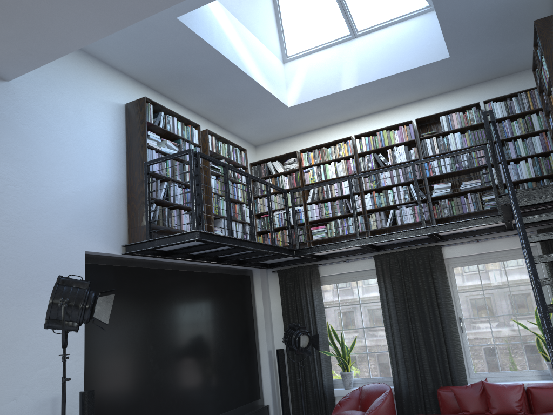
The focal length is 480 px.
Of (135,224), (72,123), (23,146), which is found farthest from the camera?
(135,224)

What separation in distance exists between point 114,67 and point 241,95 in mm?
1664

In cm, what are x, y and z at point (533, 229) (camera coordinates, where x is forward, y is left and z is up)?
(606, -325, -52)

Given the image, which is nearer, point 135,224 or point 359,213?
point 135,224

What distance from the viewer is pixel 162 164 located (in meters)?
5.37

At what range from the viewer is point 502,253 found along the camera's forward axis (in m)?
6.28

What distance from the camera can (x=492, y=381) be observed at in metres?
6.04

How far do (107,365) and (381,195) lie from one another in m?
3.69

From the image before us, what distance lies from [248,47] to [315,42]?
47.3 inches

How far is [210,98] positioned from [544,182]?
4.32 metres

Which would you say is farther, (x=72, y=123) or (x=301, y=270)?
(x=301, y=270)

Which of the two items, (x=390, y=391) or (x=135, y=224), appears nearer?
(x=135, y=224)

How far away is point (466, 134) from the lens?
6.39m

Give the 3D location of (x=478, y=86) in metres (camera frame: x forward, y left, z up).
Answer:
(6.71, -2.83, 1.42)

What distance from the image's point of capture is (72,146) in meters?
4.60

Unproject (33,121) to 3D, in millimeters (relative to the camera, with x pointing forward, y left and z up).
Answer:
(4268, 2170, 592)

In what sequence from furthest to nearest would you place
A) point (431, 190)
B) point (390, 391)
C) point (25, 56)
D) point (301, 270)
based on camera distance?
point (301, 270) → point (431, 190) → point (390, 391) → point (25, 56)

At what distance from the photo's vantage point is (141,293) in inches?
205

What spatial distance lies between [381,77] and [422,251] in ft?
7.89

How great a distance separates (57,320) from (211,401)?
10.2ft

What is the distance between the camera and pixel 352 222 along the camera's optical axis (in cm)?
689

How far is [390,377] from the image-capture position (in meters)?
6.61

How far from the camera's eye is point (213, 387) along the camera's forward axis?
597 cm
